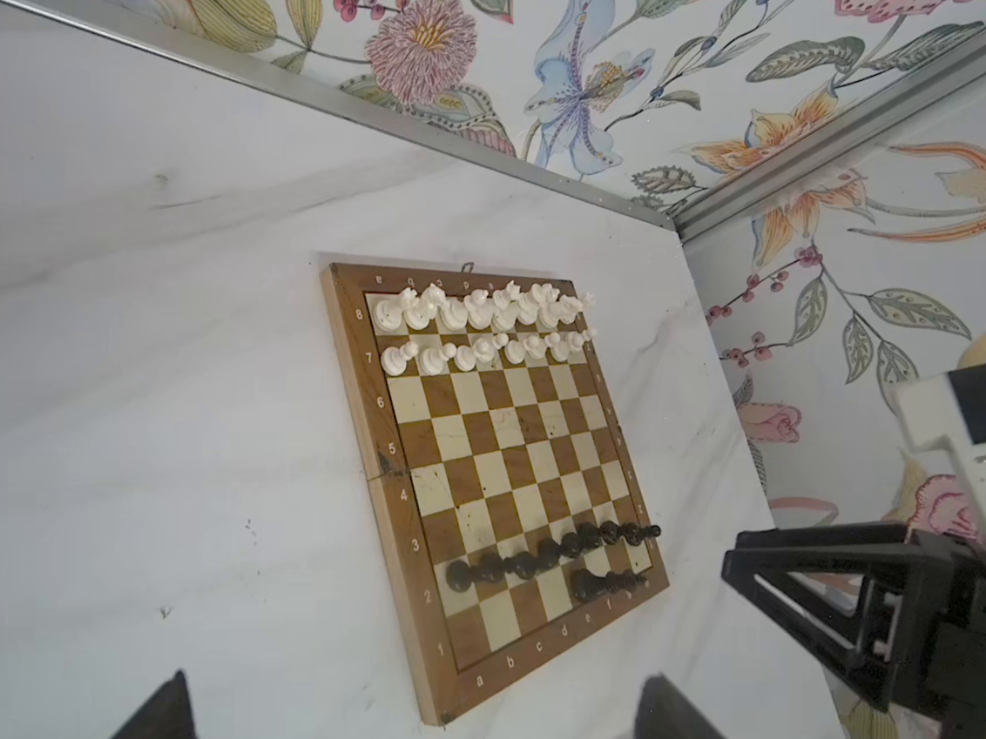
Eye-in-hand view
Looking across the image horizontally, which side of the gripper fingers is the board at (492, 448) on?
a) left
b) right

b

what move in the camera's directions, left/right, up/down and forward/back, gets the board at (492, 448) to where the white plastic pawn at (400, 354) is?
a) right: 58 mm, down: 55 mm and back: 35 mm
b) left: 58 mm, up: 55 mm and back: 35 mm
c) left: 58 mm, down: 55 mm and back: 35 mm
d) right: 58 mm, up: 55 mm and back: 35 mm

b

